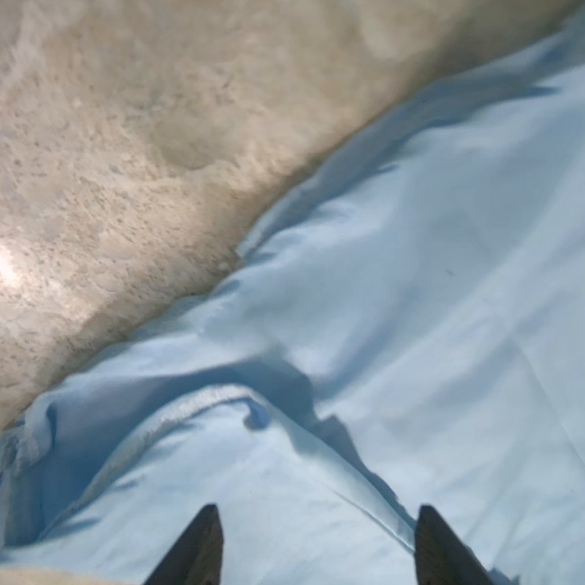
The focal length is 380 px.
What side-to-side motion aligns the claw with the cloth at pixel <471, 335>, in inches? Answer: 2.8in to the right
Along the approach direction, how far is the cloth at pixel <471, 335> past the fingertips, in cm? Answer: 8.6cm
